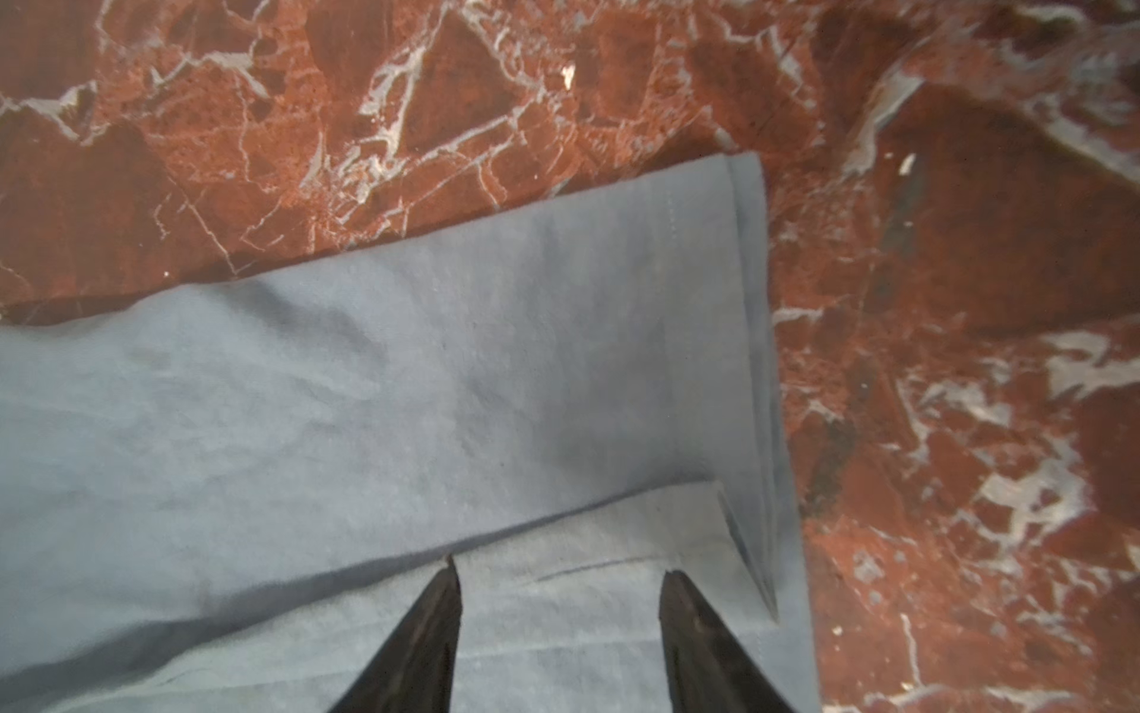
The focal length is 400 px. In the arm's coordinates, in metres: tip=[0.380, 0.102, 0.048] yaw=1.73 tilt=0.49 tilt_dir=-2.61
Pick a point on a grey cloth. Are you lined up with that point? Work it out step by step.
Grey cloth: at (279, 434)
Where the gripper would land: (572, 523)
Error right in the image ≈ -0.103 m
Error up in the image ≈ 0.025 m
Image right, in the arm's axes = (cos(yaw), sin(yaw)) = (cos(1.73), sin(1.73)) = (-0.159, 0.987)
Image up, in the arm's axes = (-sin(yaw), cos(yaw)) = (-0.987, -0.159)
Move = error right × image right + error up × image up = -0.103 × (-0.159, 0.987) + 0.025 × (-0.987, -0.159) = (-0.008, -0.106) m
Target = tip + move = (0.380, 0.102) + (-0.008, -0.106) = (0.372, -0.004) m
Length of the move = √((-0.008)² + (-0.106)²) = 0.106 m
Lined up (within 0.02 m)? 0.106 ≥ 0.02, so no
